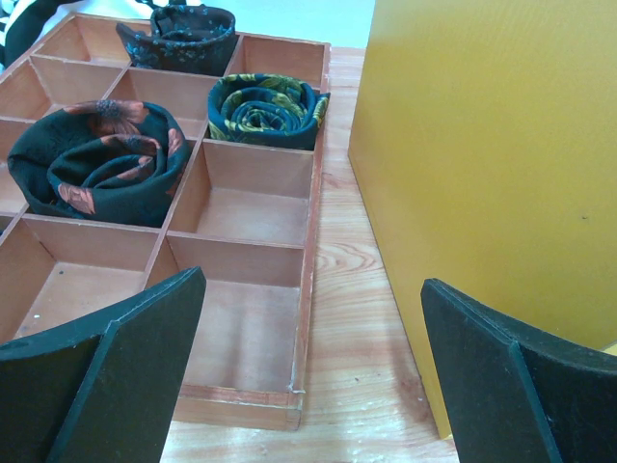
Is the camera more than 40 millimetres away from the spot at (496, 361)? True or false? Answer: True
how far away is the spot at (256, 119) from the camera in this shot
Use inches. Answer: About 12 inches.
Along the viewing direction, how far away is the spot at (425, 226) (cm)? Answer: Estimated at 20 centimetres.
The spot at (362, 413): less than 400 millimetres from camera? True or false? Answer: True
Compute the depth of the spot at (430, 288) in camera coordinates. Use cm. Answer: It's roughly 14 centimetres from the lens.
